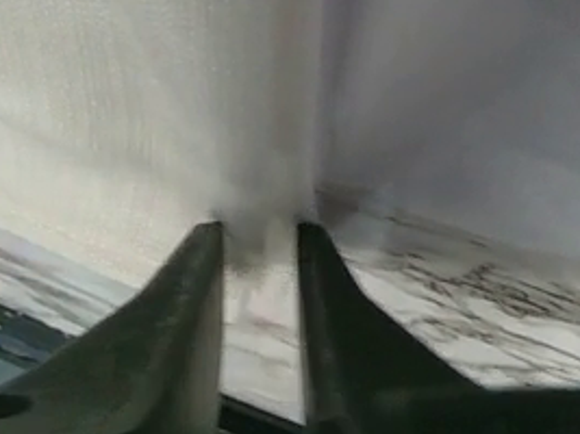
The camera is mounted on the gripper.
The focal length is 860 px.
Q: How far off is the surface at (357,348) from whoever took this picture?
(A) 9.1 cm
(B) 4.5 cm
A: A
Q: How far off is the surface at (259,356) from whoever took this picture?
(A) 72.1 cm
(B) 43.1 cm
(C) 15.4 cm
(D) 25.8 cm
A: D
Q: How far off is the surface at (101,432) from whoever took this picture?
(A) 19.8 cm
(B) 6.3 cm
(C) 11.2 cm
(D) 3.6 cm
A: B
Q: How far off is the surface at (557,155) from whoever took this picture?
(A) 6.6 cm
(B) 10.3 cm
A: B
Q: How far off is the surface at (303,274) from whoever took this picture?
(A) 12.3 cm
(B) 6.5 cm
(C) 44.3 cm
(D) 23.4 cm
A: A
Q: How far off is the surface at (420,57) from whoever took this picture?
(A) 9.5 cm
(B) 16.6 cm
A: A
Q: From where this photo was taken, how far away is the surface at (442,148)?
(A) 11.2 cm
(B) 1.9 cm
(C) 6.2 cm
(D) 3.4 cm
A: A
